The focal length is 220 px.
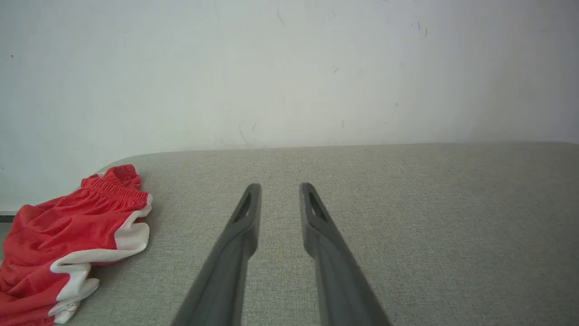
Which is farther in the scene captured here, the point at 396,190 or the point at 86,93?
the point at 86,93

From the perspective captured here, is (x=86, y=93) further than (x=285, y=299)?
Yes

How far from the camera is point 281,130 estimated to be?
1.935 ft

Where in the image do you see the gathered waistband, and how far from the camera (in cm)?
(115, 188), 28.9 cm

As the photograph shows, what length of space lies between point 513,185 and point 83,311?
1.842 ft

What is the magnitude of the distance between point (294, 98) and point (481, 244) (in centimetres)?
43.4

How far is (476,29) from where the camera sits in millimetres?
443

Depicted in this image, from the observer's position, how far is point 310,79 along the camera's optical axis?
0.513m

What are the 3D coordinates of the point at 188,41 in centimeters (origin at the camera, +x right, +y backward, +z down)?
(-21.6, -47.4, -24.9)

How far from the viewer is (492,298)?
0.194 metres

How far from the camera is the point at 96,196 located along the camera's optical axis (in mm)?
275

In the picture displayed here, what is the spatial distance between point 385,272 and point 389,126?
43.6 centimetres

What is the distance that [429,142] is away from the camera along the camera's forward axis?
23.46 inches

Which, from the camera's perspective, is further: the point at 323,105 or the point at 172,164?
the point at 323,105

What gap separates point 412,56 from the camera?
47.8cm

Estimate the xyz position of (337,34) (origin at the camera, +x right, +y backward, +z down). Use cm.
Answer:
(10.0, -46.0, -25.4)

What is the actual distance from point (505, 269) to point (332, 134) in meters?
0.429

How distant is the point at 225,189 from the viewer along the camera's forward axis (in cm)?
34.1
